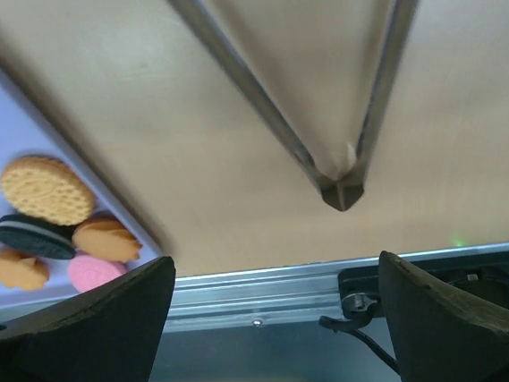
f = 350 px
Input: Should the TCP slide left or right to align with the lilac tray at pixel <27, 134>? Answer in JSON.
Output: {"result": "left"}
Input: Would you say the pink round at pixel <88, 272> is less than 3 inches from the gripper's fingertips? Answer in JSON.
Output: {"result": false}
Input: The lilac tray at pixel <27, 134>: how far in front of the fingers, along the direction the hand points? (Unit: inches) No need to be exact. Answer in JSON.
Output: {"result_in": 3}
